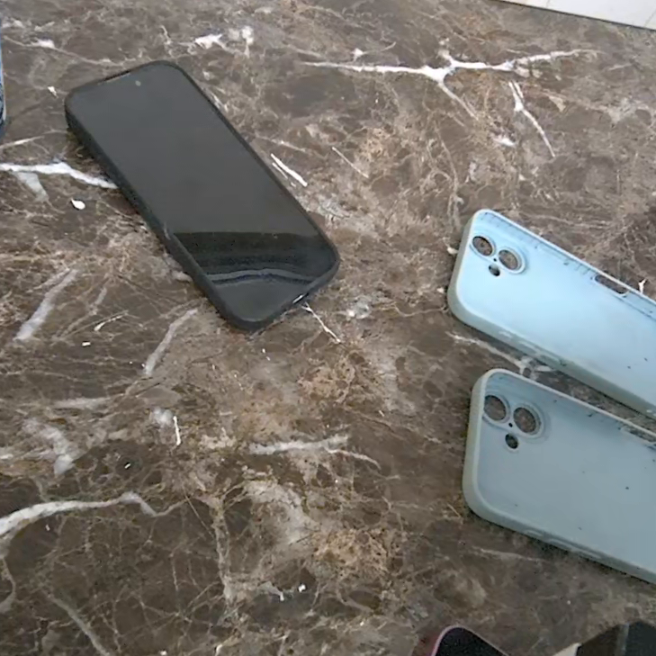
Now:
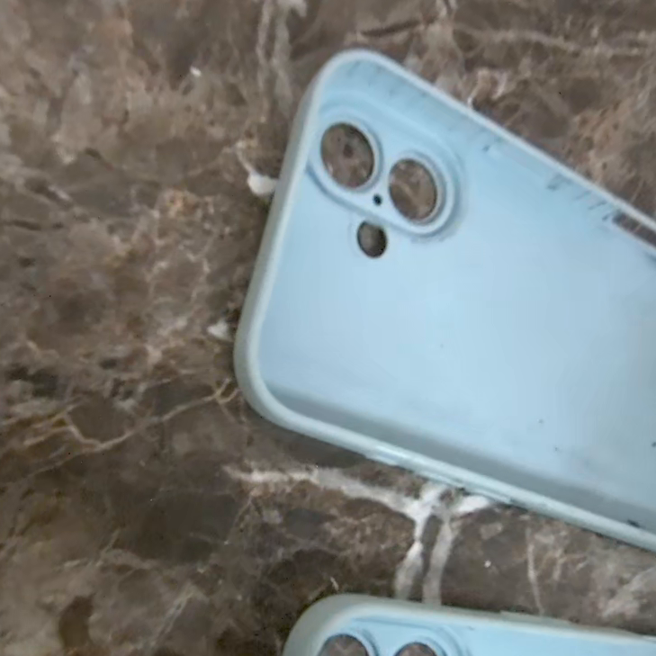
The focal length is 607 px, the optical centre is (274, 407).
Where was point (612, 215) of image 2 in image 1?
[594, 276]
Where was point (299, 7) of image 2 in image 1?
[461, 202]
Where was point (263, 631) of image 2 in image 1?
[464, 386]
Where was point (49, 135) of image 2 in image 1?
[386, 228]
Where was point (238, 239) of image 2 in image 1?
[446, 265]
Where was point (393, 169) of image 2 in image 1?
[501, 250]
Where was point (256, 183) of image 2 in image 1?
[451, 250]
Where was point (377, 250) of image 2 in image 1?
[497, 274]
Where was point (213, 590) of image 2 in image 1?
[445, 367]
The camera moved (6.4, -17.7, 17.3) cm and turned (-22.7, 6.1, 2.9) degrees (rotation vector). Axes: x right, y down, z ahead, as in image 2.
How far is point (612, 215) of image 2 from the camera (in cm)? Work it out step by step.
Same point in image 1: (594, 276)
Lens distortion: small, but non-square pixels can throw off triangulation
Depth ≈ 15.3 cm
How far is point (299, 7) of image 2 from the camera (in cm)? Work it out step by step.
Same point in image 1: (461, 202)
Lens distortion: small, but non-square pixels can throw off triangulation
Depth ≈ 13.5 cm
